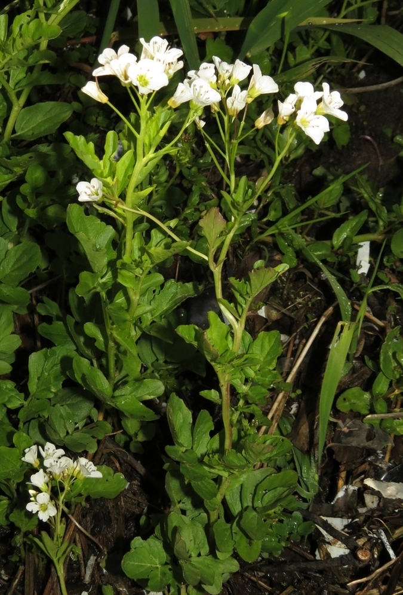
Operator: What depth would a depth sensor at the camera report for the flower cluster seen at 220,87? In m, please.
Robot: 0.282 metres
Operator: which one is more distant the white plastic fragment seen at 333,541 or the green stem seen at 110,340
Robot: the white plastic fragment
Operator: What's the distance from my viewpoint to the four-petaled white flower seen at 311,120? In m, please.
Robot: 0.272 metres
